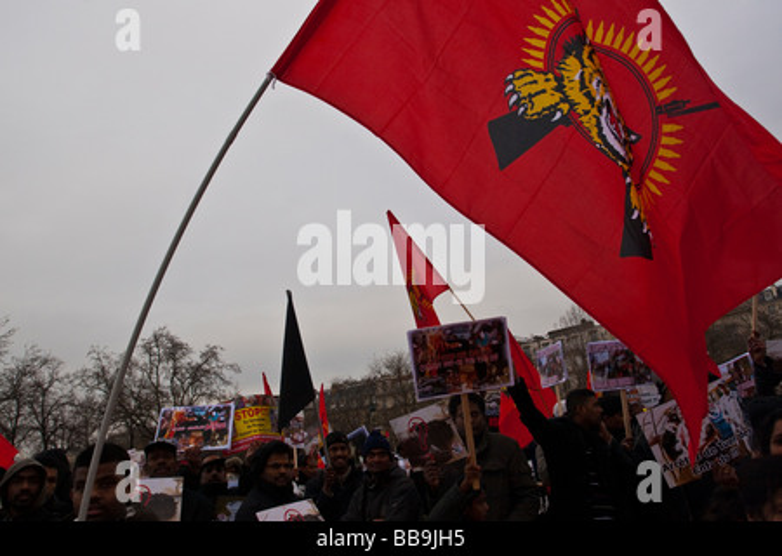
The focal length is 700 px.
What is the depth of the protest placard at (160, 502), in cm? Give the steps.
Edges: (139, 498), (182, 498)
Actual span ~ 26.0 cm
Apparent span = 182 - 139 = 43 px
Distance = focal length * actual span / apparent span = 700 * 26.0 / 43 = 423.3 cm
